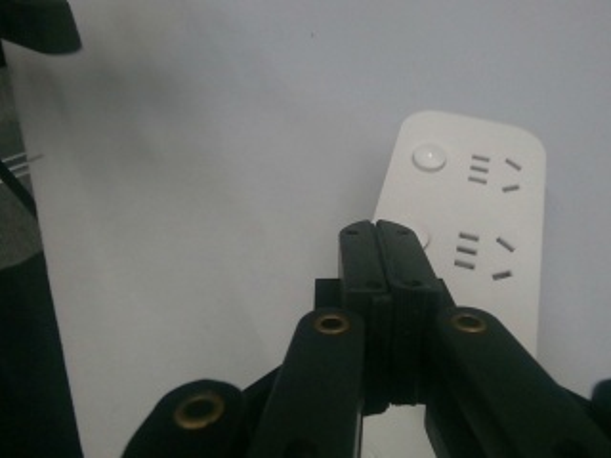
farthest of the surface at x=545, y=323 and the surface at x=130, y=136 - the surface at x=130, y=136
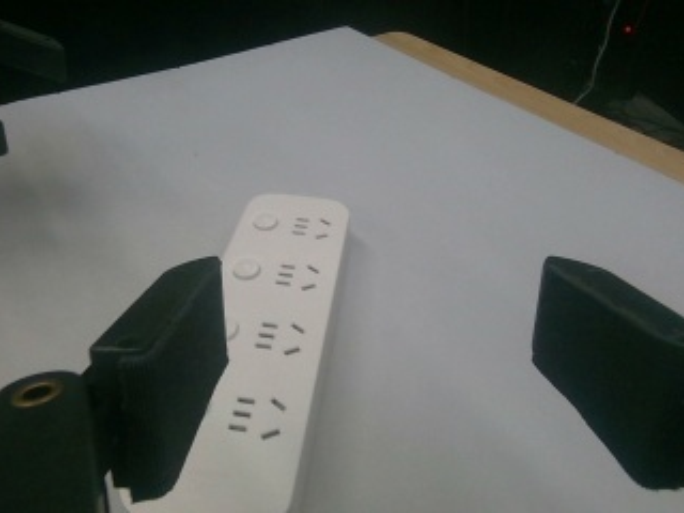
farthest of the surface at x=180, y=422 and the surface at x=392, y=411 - the surface at x=392, y=411
